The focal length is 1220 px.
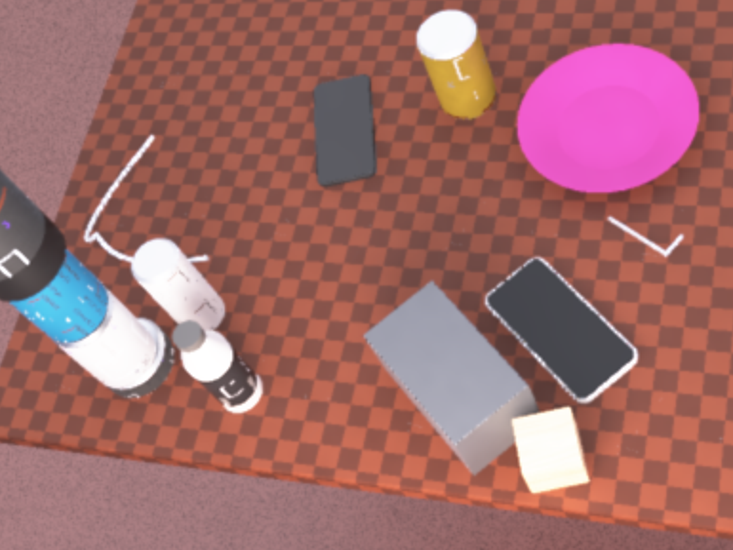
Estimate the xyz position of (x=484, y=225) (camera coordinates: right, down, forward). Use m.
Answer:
(0.128, -0.054, 1.320)

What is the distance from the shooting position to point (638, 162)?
50.98 inches

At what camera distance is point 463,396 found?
113.7 cm

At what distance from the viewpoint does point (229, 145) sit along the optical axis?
1474 millimetres

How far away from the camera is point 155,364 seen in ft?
4.315

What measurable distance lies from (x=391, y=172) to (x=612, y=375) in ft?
1.183

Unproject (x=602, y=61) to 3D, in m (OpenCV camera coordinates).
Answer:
(0.264, -0.238, 1.356)

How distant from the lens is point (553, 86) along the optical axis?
4.462 feet

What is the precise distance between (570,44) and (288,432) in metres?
0.550

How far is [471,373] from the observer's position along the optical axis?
1.146m

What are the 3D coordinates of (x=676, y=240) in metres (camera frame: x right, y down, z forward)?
(0.317, -0.035, 1.243)

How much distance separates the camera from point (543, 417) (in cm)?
114.0

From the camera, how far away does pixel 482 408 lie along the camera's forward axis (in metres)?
1.126

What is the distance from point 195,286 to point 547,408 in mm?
388

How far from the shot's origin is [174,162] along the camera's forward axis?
1.486 m

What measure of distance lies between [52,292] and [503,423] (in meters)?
0.441
